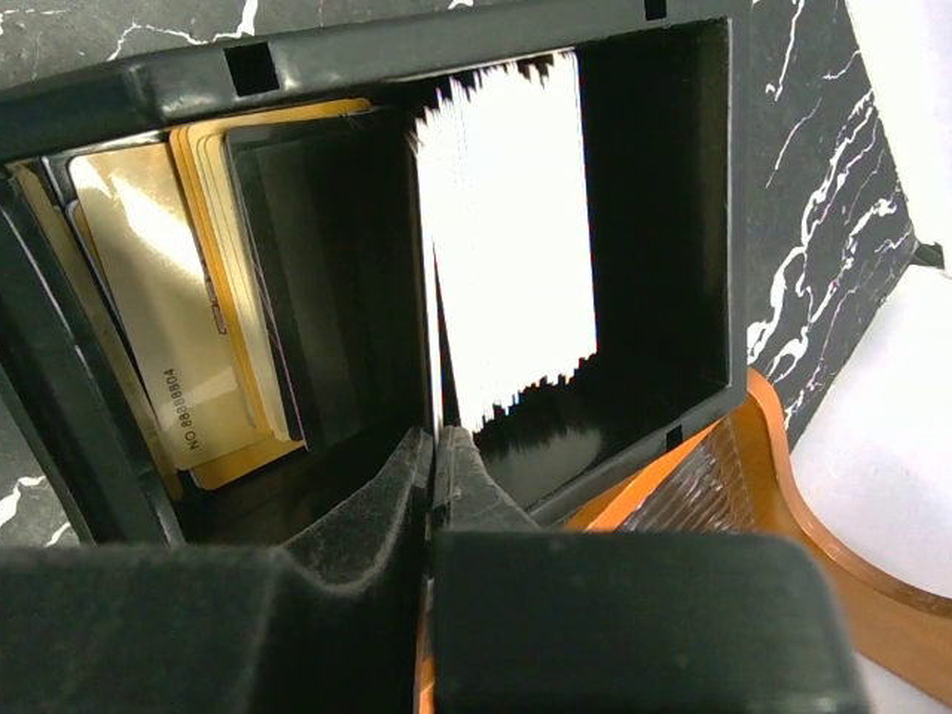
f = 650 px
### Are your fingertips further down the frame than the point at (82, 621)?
No

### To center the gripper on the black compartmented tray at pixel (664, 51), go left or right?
Right

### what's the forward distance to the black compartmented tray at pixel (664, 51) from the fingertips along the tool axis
10.2 centimetres

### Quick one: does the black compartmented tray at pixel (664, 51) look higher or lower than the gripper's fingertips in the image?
Higher

